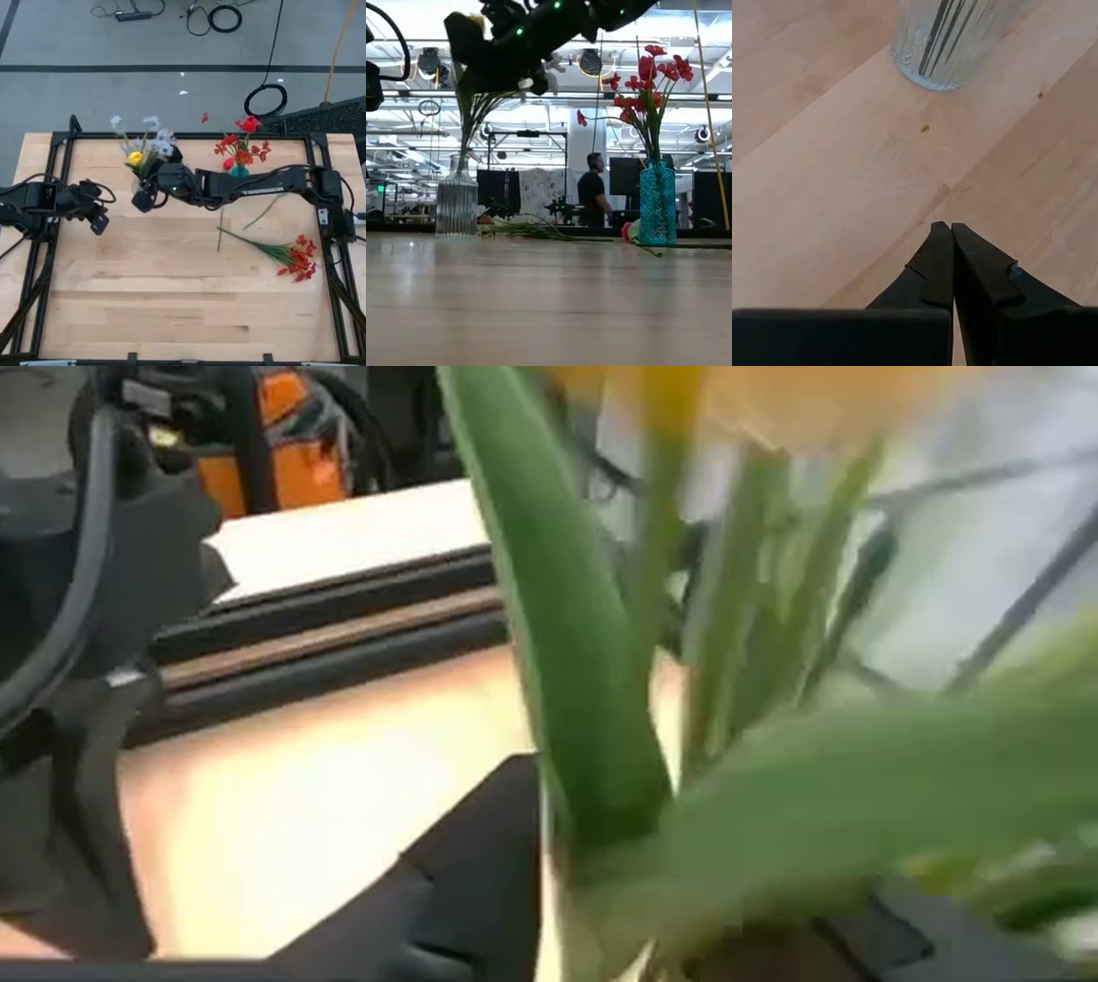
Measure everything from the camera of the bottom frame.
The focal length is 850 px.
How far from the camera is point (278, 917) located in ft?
1.095

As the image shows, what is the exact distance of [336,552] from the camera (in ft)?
1.671

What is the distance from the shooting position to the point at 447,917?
64 mm

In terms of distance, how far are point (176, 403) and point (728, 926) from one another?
1.532 meters

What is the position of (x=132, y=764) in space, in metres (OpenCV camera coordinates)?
(-0.190, 0.041, 0.381)

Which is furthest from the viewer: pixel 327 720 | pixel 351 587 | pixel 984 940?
pixel 351 587

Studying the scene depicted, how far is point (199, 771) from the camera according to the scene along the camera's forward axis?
38.3 centimetres

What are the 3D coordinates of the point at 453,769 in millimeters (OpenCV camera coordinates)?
(-46, 45, 403)

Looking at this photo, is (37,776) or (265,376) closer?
(37,776)

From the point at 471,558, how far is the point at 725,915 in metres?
0.443

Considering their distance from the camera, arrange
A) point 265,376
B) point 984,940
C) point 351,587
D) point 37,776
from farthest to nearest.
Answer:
1. point 265,376
2. point 351,587
3. point 37,776
4. point 984,940

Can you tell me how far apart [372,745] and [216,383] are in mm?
1182

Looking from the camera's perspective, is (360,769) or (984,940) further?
(360,769)

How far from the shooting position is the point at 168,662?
411 millimetres

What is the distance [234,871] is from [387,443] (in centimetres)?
167.7

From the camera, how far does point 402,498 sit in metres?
0.582

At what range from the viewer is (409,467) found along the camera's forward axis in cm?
206.8

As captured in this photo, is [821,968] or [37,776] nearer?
[821,968]

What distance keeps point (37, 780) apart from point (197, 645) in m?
0.225

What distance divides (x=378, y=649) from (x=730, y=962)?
0.375 metres

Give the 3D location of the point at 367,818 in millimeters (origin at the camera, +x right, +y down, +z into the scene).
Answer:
(-81, 64, 375)

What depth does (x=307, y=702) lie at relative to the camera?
0.426 meters

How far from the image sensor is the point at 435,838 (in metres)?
0.078
